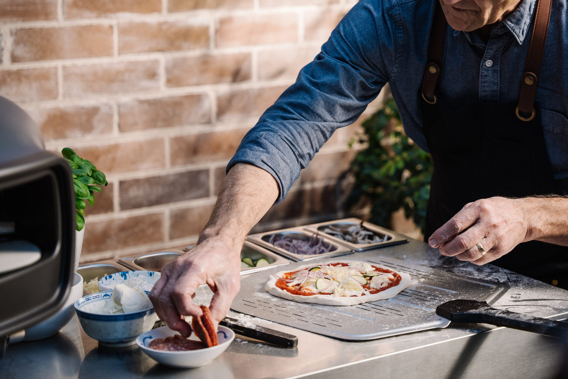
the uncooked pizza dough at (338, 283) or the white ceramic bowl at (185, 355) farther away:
The uncooked pizza dough
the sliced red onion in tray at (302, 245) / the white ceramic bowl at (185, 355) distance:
2 ft
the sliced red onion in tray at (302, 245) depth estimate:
6 ft
